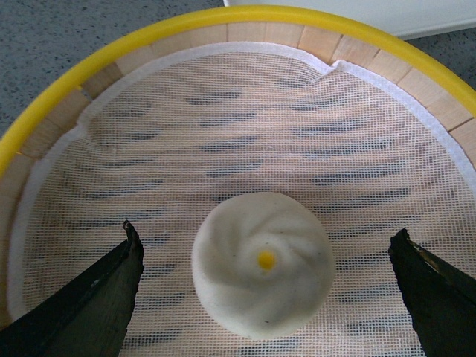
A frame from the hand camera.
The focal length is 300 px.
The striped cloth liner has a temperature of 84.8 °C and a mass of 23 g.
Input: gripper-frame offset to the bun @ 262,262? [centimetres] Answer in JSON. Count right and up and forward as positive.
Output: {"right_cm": 0.0, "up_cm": -0.4, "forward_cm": -0.4}
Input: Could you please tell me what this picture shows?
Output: A round white bun with a yellow dot sits on a striped mesh liner in a round, yellow-rimmed basket, with two black gripper fingers at the sides.
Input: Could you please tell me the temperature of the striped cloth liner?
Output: 84.8 °C
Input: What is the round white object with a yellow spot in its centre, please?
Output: A bun
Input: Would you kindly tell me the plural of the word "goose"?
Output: The plural of "goose" is "geese".
